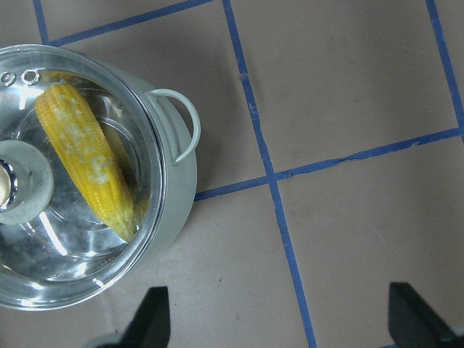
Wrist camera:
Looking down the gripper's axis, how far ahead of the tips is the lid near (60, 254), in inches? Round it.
Close to 9 in.
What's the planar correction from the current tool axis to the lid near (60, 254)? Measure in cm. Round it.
In gripper coordinates, pointing the fingers straight at the lid near (60, 254) calls for a shift of 22 cm to the left and 7 cm down.
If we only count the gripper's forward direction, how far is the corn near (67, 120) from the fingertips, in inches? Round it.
Something like 9 in.
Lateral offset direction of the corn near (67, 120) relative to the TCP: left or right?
Easy: left.
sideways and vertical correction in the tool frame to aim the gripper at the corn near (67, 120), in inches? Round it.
The alignment correction needed for the corn near (67, 120) in the gripper's own frame is 8 in to the left and 3 in up.
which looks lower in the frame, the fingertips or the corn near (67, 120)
The fingertips are lower in the frame.
